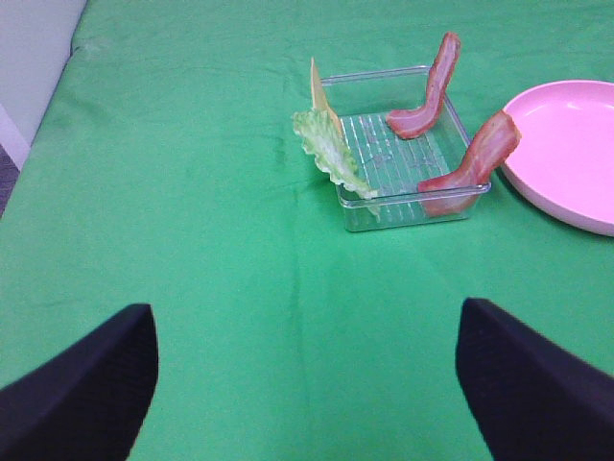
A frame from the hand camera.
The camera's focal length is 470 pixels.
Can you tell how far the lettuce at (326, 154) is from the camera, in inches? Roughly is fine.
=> 16 in
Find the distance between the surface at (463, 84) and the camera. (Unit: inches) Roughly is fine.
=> 23 in
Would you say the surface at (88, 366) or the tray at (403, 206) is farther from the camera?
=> The tray at (403, 206)
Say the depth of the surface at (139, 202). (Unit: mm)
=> 486 mm
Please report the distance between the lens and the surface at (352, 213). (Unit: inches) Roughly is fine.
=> 17 in
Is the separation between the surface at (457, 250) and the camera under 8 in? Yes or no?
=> No
